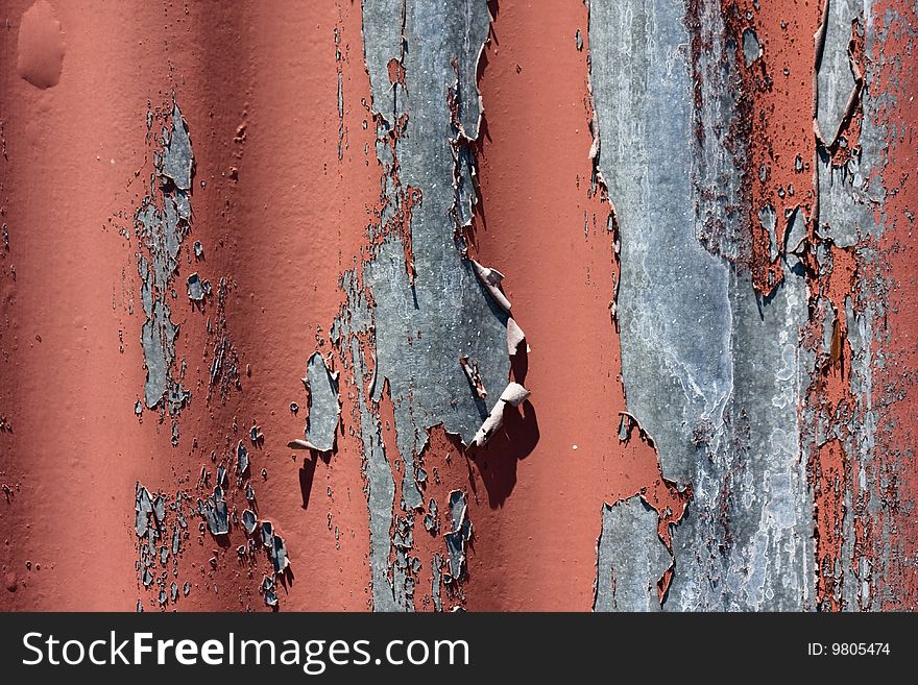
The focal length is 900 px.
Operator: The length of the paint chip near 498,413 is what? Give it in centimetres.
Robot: Approximately 2.5 cm.
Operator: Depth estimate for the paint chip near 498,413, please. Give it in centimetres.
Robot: Roughly 29.6 cm.
